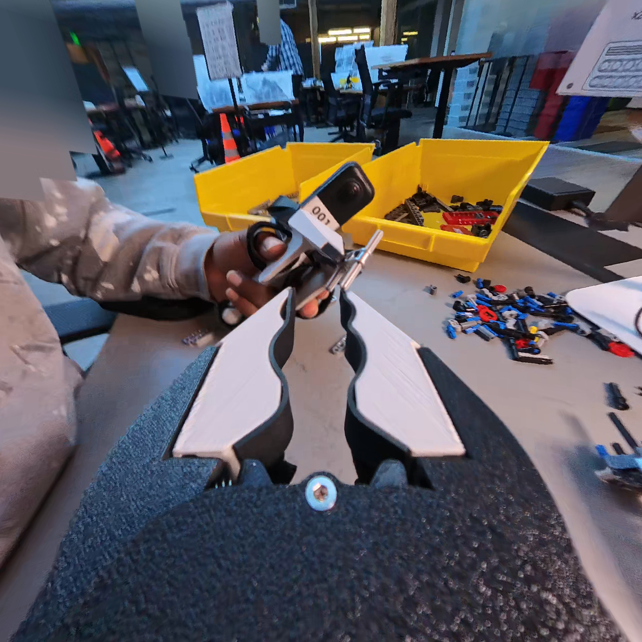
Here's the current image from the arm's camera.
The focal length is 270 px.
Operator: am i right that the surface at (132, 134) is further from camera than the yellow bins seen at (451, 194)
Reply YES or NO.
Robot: YES
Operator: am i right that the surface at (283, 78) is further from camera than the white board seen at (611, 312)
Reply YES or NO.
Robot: YES
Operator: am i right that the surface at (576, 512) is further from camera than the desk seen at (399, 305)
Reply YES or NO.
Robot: NO
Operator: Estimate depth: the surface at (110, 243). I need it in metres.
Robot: 0.293
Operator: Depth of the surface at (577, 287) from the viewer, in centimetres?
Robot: 31.4
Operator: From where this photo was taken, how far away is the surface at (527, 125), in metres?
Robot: 3.981
